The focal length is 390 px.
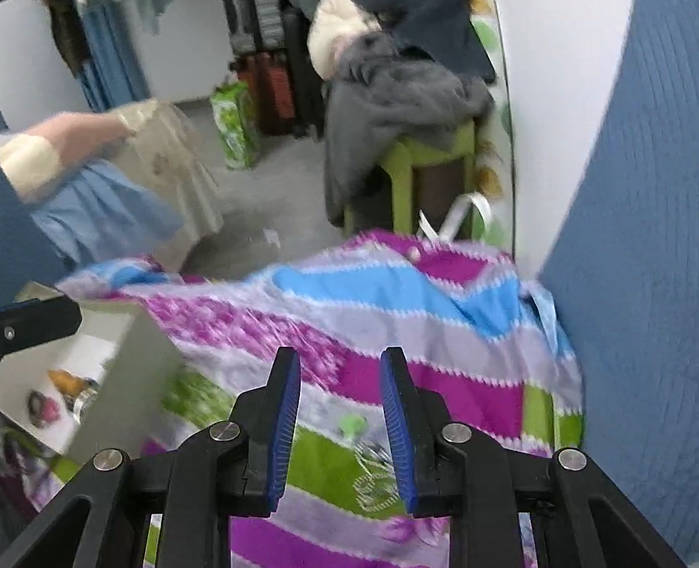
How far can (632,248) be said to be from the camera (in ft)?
0.793

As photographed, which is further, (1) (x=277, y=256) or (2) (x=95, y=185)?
(1) (x=277, y=256)

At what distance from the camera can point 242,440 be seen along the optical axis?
0.253 ft

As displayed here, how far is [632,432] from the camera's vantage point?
0.203 meters

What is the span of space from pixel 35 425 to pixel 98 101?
8.483 feet

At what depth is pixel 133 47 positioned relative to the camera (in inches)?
76.86

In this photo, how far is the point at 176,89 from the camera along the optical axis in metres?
2.219

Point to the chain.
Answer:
(373, 475)

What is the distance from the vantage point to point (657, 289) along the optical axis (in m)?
0.205

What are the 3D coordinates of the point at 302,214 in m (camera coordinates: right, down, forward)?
(-0.165, -0.242, 1.336)

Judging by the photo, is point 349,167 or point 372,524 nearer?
point 372,524

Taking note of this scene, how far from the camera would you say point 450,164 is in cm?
81.6

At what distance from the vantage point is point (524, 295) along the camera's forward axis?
15.24 inches

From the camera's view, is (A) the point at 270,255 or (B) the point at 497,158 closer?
(B) the point at 497,158

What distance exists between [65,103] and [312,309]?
2645 millimetres

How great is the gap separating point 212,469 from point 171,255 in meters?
0.977

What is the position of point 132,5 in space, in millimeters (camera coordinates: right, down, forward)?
(-1392, -1773, 1720)

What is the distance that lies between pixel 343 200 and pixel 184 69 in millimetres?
1949
